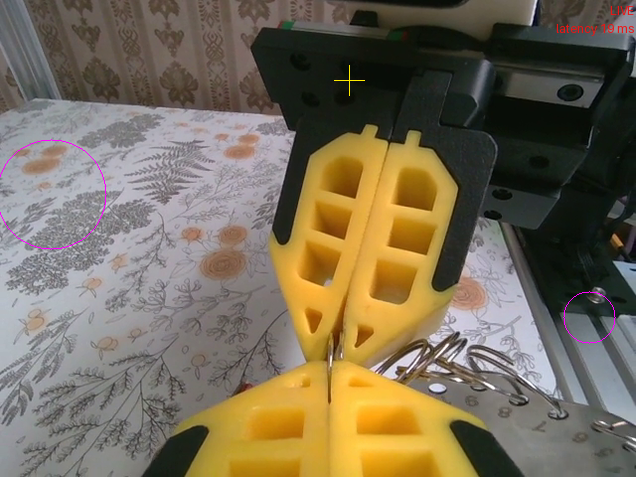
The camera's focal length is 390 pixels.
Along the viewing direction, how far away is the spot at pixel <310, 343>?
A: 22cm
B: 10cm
B
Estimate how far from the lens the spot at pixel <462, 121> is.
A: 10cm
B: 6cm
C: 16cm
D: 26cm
A
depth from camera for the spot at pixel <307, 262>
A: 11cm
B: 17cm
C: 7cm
A
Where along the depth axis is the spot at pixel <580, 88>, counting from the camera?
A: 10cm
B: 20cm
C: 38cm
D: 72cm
A
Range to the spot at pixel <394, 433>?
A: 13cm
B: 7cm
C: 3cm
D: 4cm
B
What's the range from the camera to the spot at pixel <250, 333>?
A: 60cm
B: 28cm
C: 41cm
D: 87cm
B
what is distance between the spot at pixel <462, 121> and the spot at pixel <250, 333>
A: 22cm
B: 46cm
A
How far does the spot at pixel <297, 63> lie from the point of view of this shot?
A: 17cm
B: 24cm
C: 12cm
C
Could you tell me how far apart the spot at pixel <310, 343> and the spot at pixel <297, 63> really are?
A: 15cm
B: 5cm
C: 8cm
C
